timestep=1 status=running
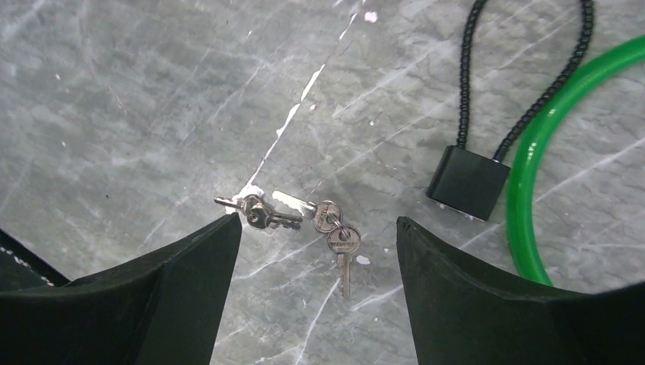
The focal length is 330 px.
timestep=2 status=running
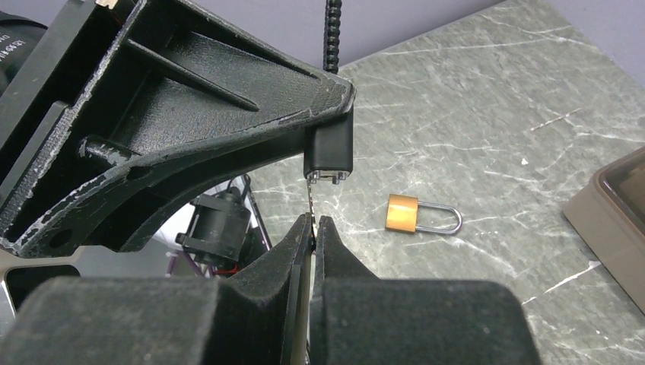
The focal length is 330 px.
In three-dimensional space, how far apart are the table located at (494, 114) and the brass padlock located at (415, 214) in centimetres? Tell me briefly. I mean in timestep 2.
The distance is about 24.9cm.
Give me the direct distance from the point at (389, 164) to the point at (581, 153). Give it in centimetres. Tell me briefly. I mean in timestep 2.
Around 31.7cm.
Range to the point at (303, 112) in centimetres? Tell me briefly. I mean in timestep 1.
It's 19.8cm away.
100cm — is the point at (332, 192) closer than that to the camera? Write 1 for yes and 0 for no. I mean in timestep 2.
1
